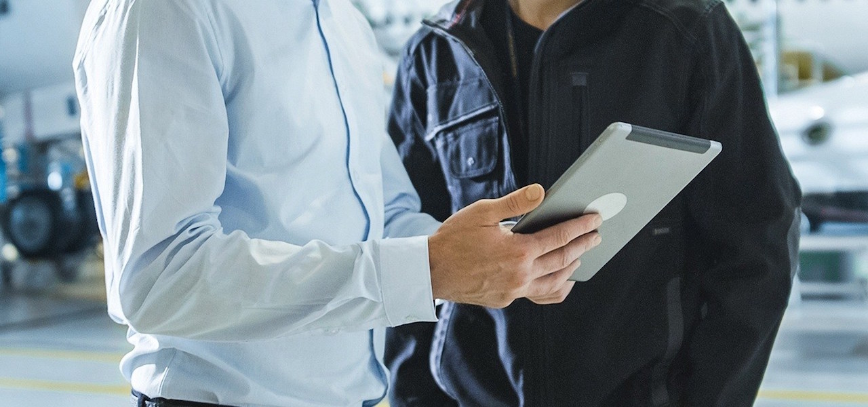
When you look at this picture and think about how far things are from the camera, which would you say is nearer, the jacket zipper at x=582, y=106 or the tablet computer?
the tablet computer
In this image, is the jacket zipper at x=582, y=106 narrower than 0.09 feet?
yes
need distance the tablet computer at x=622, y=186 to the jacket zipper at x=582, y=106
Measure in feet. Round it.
1 foot
